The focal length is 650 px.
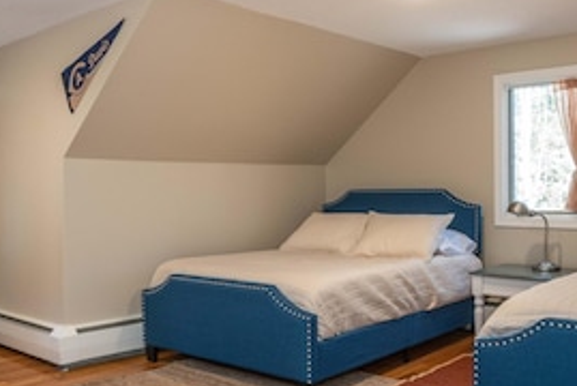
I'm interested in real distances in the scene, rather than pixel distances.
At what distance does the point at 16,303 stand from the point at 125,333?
0.84m

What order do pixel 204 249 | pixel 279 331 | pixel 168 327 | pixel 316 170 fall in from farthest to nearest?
pixel 316 170 > pixel 204 249 > pixel 168 327 > pixel 279 331

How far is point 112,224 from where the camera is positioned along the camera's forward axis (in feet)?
14.1

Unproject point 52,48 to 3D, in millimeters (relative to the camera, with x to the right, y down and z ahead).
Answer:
(-1508, -926, 4186)

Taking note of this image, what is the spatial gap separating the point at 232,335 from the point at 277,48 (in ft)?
6.07

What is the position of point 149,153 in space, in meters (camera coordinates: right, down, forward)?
(-0.95, -0.27, 4.45)

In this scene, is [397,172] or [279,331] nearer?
[279,331]

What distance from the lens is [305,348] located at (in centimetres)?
332

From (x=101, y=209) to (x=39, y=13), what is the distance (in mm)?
1246

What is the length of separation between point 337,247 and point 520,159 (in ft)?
4.85

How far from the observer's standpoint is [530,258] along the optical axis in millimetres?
4630

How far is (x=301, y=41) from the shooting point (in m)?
4.30

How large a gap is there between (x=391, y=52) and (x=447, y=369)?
235cm

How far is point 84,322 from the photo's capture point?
4.15 m

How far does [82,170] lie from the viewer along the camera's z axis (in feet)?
13.6

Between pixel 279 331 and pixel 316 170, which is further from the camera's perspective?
pixel 316 170

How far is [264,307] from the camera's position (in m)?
3.49

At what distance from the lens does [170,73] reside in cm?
395

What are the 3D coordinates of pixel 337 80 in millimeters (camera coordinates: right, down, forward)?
(367, -839, 4858)

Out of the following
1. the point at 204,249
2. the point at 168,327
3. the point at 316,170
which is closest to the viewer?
the point at 168,327

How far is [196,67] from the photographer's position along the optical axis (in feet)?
13.2

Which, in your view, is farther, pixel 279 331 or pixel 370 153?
pixel 370 153

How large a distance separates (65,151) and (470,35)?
2.77 metres
